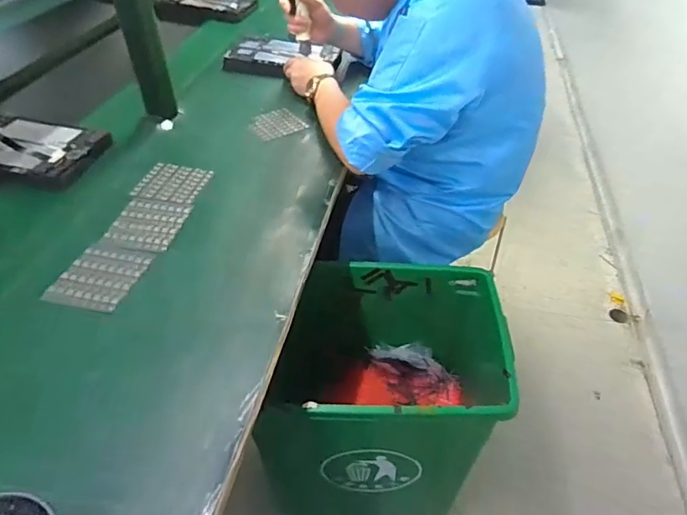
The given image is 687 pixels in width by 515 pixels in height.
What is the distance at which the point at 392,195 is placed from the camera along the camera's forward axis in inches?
41.28

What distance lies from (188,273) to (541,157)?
1318mm

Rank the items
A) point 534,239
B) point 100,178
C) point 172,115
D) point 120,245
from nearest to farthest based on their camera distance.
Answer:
point 120,245 → point 100,178 → point 172,115 → point 534,239

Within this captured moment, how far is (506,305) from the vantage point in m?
1.565

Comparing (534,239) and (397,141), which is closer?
(397,141)

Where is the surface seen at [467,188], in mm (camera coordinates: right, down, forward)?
(252, -140, 974)

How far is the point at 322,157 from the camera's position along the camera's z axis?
0.894 meters

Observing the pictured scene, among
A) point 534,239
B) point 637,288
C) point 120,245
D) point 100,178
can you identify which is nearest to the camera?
point 120,245

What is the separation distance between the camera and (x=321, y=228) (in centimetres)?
76.2

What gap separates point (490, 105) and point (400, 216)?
31.2cm

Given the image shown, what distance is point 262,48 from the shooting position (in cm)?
115.8

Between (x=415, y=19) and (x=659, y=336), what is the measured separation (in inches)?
41.27

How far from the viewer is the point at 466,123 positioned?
0.854 meters

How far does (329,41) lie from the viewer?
3.495 ft

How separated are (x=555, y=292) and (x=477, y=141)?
30.03 inches

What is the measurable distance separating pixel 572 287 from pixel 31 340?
131.6 cm

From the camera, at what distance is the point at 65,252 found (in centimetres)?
71.5

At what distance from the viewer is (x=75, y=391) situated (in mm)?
597

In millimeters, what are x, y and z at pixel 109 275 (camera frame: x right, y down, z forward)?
(-303, 23, 696)

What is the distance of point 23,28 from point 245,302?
1.164m

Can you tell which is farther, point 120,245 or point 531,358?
point 531,358

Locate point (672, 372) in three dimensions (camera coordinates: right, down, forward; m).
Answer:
(0.817, 0.286, 1.130)

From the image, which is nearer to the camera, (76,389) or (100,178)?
(76,389)
